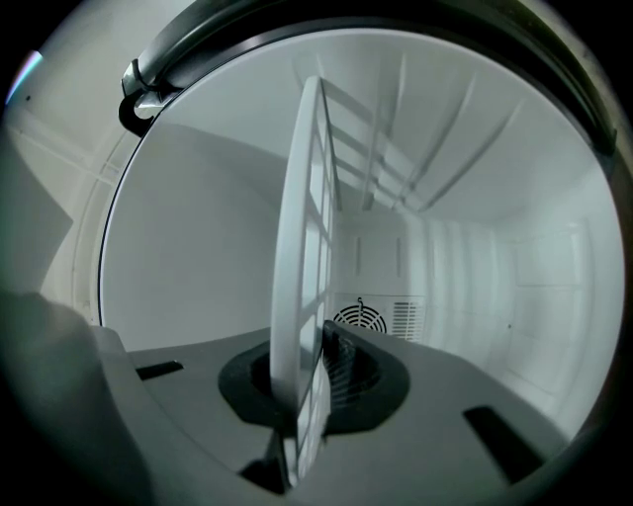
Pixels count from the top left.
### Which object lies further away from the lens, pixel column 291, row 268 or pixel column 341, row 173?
Pixel column 341, row 173.

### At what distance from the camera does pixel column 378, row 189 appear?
Around 6.2 inches.

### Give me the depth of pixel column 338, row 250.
Around 8.3 inches.

